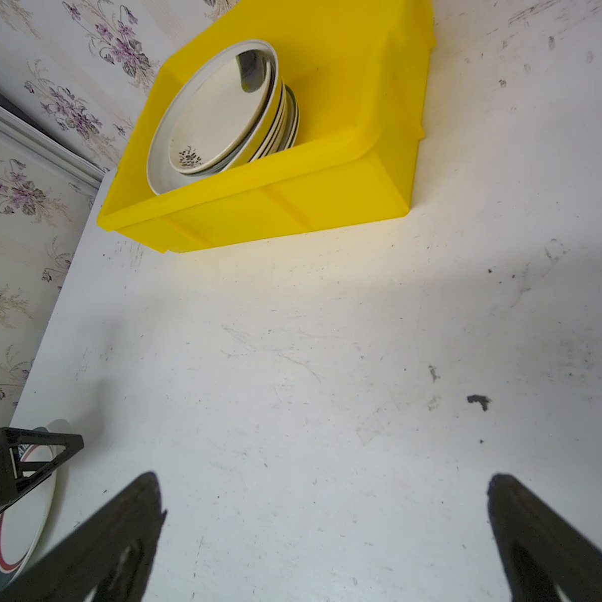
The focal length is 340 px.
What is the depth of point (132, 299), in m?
0.49
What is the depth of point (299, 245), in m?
0.33
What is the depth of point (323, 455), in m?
0.24
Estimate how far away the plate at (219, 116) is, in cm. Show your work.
Real size ≈ 14.6 cm
Opposite edges: (173, 167), (268, 61)
Size in pixels = √((268 - 173)² + (167 - 61)²) = 142 px
Distance = focal length · real size / size in pixels = 340 · 14.6 / 142 = 35.0 cm
